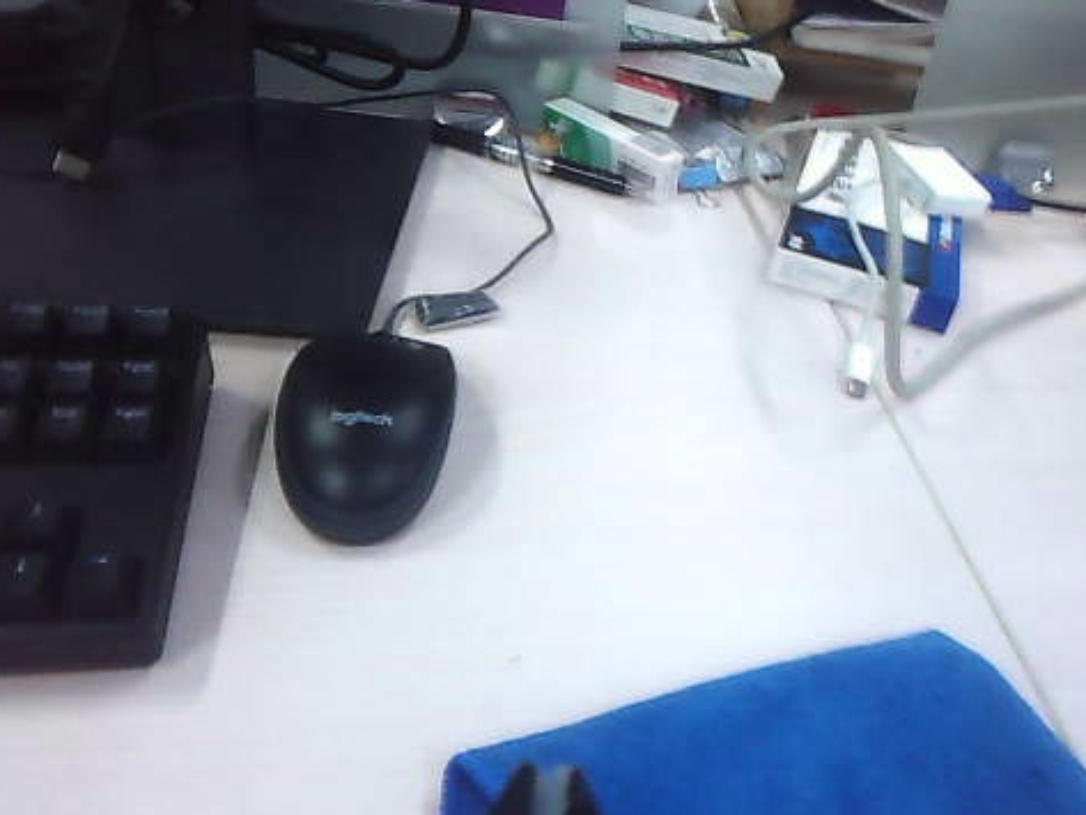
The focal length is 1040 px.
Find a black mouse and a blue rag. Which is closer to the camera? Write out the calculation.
Black mouse: at (363, 407), depth: about 36.6 cm
Blue rag: at (878, 774), depth: about 30.0 cm
Depths: 30.0 < 36.6
Closer: blue rag
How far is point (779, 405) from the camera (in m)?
0.47
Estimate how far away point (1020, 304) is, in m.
0.58
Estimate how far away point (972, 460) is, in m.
0.46
